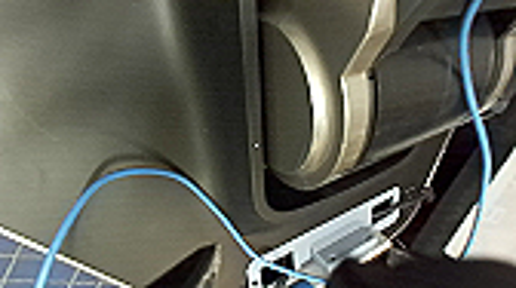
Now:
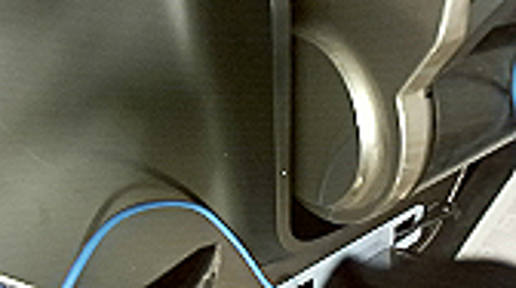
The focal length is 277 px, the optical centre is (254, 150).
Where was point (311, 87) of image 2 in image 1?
[273, 68]
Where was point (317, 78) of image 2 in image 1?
[277, 59]
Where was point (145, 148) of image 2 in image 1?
[135, 124]
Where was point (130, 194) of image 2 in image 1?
[122, 165]
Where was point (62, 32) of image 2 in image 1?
[62, 22]
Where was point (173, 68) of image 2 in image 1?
[158, 55]
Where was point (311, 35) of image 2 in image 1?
[271, 23]
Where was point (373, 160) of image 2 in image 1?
[322, 127]
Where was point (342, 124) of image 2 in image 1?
[297, 97]
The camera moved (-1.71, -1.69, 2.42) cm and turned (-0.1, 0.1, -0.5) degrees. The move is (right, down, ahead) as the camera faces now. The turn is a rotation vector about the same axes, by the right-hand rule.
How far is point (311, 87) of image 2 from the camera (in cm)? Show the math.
Match in image 1: (273, 68)
Lens distortion: small
With the camera's turn undone = (273, 68) rotated by (0.1, -0.1, 0.5) degrees = (273, 68)
Parallax in x = 273 − 311 = -38 px
Pixels from centre = 273 − 254 = 19 px
Depth = (focal length × move right − pixels from centre × move ahead) / parallax = (277 × (-1.71) − 19 × 2.42) / (-38) = (-473.67 − 45.98) / (-38) = -519.65 / (-38) = 13.7 cm
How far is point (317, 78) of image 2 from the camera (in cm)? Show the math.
Match in image 1: (277, 59)
Lens distortion: small
With the camera's turn undone = (277, 59) rotated by (0.1, -0.1, 0.5) degrees = (277, 59)
Parallax in x = 277 − 317 = -40 px
Pixels from centre = 277 − 254 = 23 px
Depth = (focal length × move right − pixels from centre × move ahead) / parallax = (277 × (-1.71) − 23 × 2.42) / (-40) = (-473.67 − 55.66) / (-40) = -529.33 / (-40) = 13.2 cm
